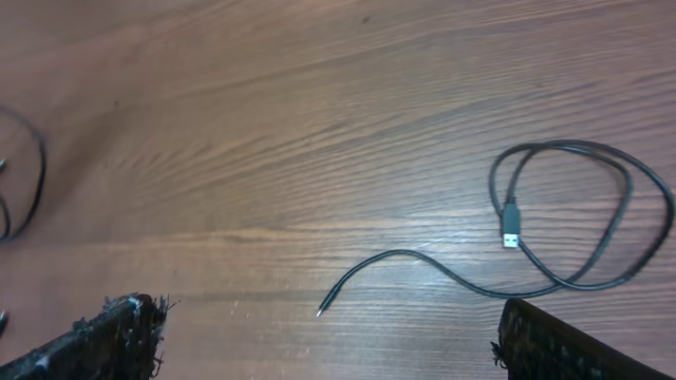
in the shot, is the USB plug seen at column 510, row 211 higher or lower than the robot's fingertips The USB plug seen at column 510, row 211 is higher in the shot.
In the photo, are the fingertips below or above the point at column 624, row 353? The fingertips appear above the point at column 624, row 353 in the photo.
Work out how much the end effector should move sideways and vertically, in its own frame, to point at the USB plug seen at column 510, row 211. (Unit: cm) Go 16.5cm right and 8.3cm down.
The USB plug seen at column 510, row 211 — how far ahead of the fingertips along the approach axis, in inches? That'd be 8.4in.
